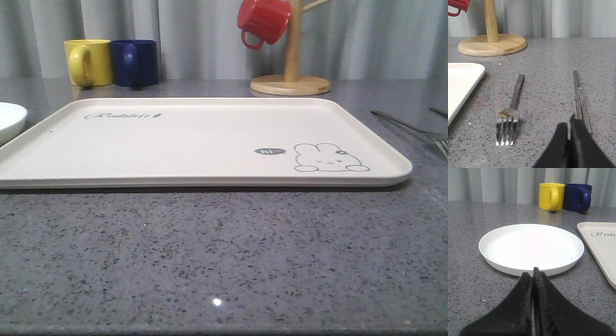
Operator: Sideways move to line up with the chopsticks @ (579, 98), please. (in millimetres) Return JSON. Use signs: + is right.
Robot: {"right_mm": 15}
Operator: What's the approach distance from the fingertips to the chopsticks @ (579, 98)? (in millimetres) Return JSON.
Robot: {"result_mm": 226}
